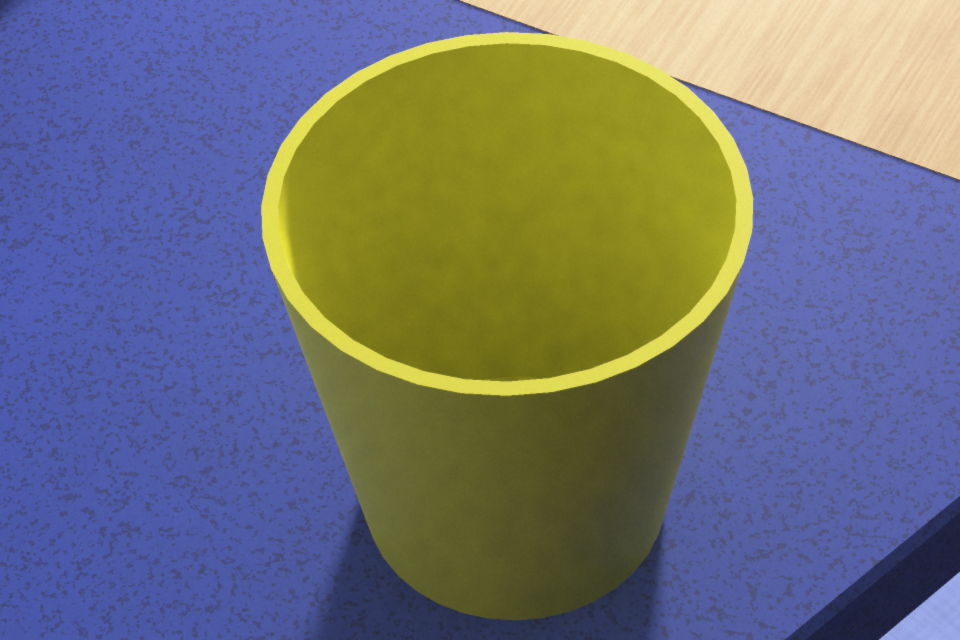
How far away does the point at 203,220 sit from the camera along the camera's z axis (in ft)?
1.892

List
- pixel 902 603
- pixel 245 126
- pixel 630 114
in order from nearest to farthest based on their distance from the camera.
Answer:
pixel 630 114
pixel 902 603
pixel 245 126

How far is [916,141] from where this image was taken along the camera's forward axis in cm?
58.6

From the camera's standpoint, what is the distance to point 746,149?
586 millimetres

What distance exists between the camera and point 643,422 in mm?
453

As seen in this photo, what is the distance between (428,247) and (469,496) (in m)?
0.068

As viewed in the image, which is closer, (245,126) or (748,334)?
(748,334)

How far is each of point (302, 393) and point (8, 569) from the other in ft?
0.237

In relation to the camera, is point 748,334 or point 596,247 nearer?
point 596,247

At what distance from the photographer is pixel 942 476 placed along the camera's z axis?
0.525 m

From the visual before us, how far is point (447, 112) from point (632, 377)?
3.24 inches

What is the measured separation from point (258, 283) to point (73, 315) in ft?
0.134

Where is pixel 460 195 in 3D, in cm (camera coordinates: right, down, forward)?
(-0.4, -2.5, 50.7)

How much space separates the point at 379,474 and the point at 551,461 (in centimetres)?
3.8

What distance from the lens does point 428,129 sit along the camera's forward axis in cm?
49.4

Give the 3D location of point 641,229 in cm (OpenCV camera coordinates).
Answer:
(3.1, -1.8, 50.0)

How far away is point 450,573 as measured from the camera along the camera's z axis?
19.42 inches

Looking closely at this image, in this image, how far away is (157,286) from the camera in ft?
1.852

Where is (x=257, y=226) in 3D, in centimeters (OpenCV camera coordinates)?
(-5.0, -2.1, 57.5)

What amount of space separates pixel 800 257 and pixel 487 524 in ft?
0.417

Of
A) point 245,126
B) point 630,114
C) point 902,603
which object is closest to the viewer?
point 630,114

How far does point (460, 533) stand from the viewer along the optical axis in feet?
1.564
